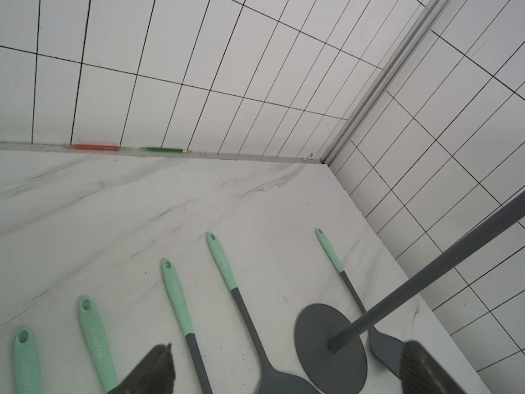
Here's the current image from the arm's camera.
Query: Teleop check — nudging the hand 65 cm forward, would it still be short of the mint handle near x=168, y=269? Yes or no?
Result: No.
Query: Which way is the mint handle near x=168, y=269, left or right of the gripper jaws?
Result: Left.
